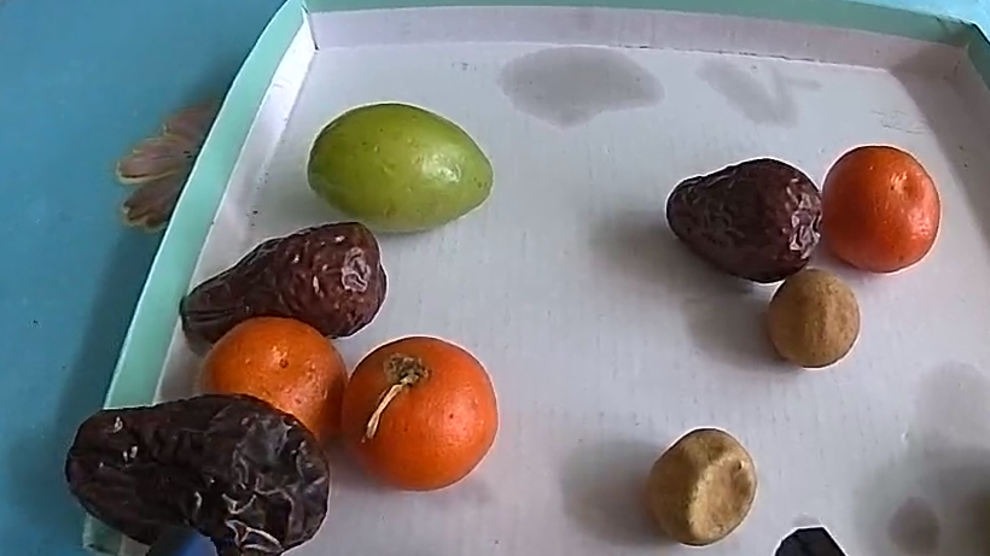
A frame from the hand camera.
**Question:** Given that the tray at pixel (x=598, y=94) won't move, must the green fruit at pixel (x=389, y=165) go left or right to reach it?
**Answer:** Right.

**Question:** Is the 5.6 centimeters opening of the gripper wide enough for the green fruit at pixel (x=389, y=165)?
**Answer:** Yes.

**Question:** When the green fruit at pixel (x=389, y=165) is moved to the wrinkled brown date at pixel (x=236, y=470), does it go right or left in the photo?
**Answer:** Left.

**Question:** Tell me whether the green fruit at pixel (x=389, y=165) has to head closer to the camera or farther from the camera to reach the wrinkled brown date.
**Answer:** Closer.

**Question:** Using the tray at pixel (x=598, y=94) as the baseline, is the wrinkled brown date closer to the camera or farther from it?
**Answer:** Closer.

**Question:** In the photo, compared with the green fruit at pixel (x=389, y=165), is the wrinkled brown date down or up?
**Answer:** Down.

